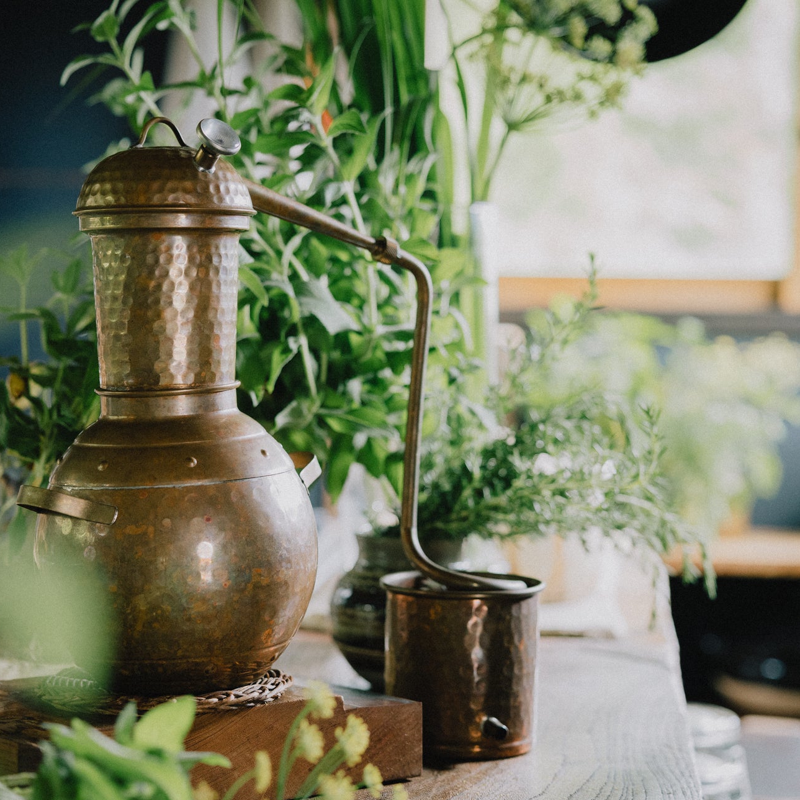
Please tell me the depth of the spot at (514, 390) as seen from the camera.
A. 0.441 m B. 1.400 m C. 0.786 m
B

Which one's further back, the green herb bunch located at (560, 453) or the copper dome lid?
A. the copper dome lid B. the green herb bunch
B

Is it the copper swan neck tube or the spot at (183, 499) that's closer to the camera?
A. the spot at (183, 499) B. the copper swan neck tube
A

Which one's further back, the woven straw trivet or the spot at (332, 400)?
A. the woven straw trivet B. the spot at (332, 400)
B

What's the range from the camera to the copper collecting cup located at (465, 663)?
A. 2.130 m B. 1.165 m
B

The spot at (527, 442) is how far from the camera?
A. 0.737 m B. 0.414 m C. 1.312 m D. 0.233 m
C

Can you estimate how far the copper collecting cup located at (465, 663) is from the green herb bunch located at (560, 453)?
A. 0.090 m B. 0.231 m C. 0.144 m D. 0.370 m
B

